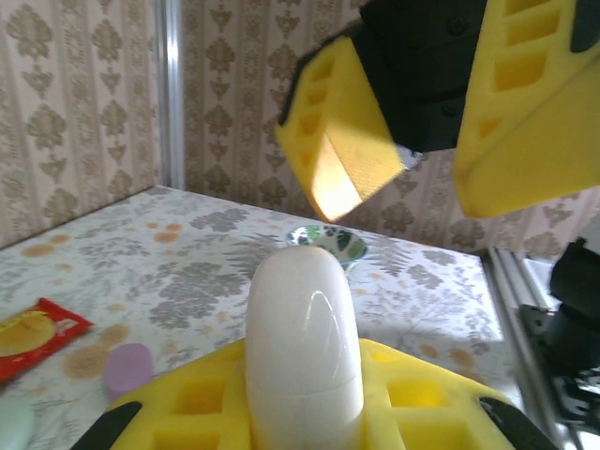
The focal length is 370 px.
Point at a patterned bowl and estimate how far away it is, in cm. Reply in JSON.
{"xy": [330, 240], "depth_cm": 59.9}
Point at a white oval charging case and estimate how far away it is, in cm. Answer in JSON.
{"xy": [302, 337], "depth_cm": 5.7}
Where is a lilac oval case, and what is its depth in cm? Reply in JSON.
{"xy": [128, 367], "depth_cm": 33.3}
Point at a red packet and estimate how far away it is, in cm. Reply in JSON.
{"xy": [33, 333], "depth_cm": 37.0}
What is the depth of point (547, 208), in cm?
67.4
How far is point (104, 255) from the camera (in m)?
0.548
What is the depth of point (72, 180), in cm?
64.0
